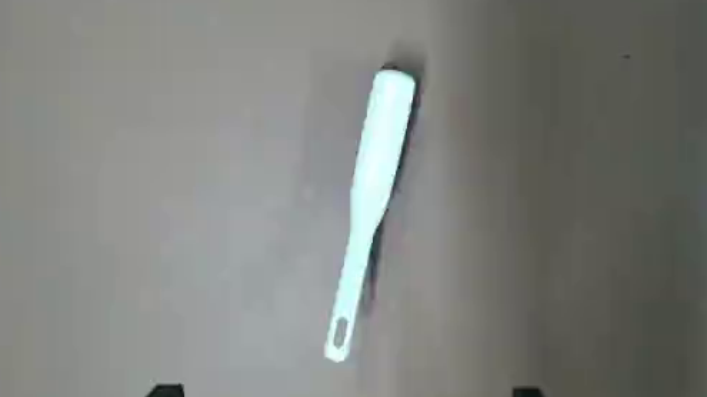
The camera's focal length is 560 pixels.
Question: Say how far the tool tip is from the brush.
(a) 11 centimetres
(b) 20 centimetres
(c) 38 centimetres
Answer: c

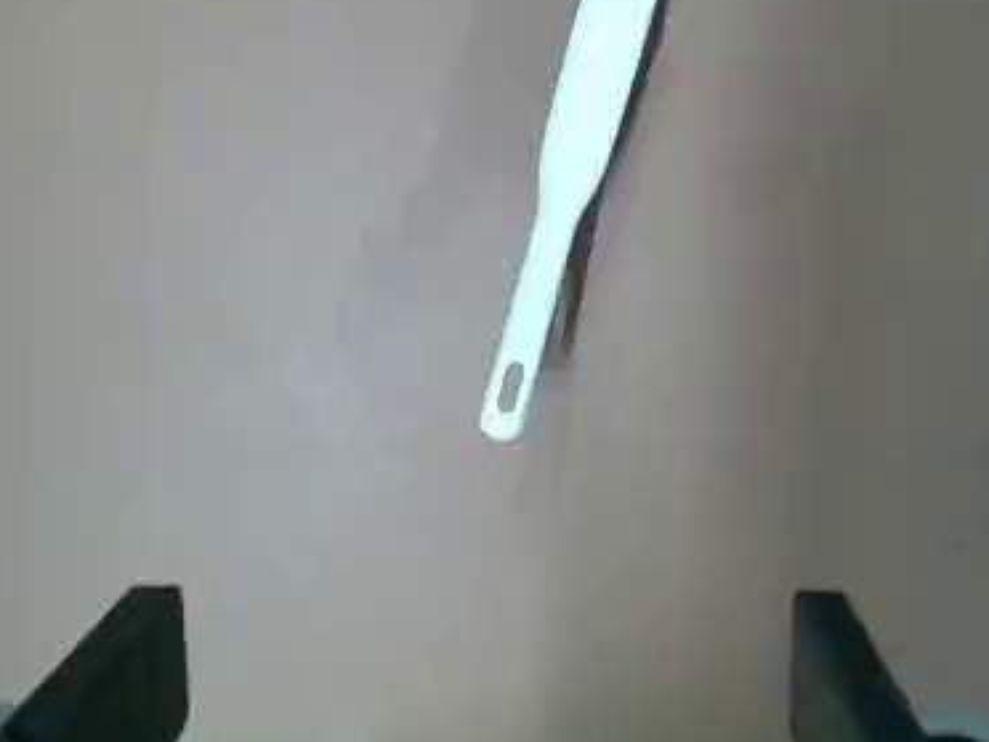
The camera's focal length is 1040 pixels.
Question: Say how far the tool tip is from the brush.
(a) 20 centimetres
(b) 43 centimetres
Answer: b

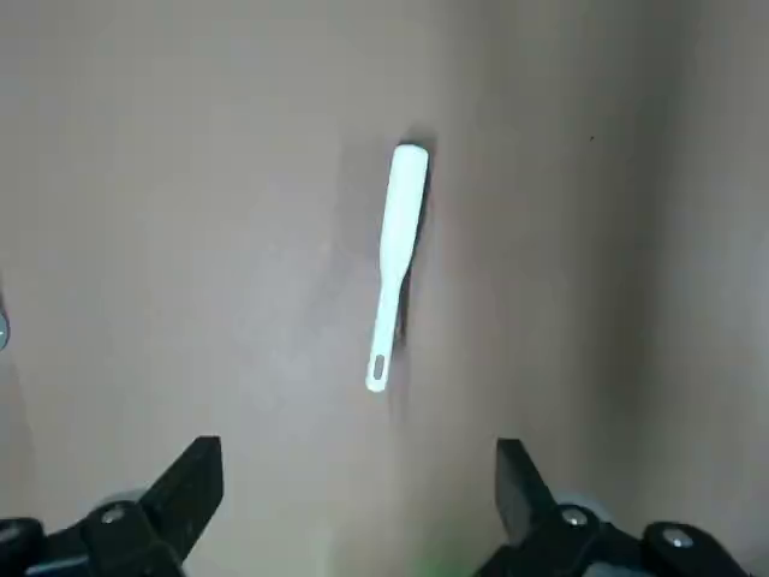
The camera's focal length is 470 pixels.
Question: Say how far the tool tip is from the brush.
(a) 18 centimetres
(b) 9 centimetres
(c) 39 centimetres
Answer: c

